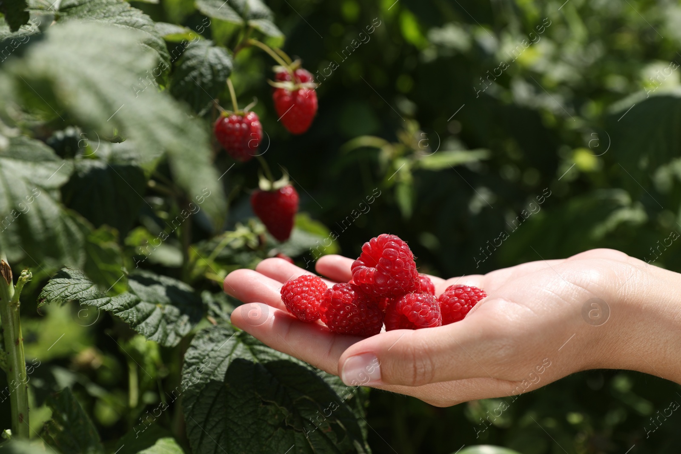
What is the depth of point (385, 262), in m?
0.521
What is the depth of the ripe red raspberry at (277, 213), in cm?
53.6
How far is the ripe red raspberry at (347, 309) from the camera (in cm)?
50.6
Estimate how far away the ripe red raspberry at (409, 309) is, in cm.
50.8
